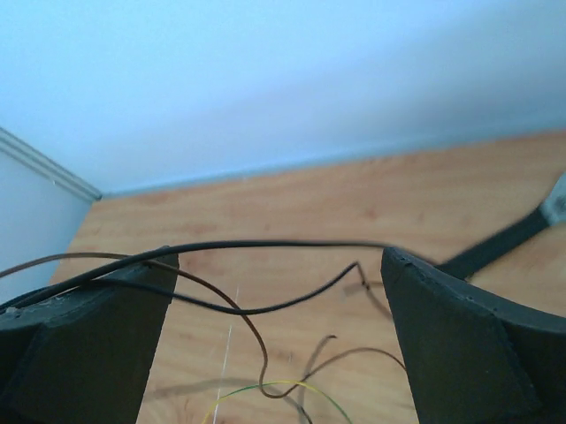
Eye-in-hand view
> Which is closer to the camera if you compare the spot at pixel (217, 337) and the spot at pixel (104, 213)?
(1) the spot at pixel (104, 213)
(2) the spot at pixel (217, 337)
(2) the spot at pixel (217, 337)
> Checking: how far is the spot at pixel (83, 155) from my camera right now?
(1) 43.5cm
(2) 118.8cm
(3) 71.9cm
(3) 71.9cm
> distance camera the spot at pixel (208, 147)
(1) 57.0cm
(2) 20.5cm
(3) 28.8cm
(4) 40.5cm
(1) 57.0cm
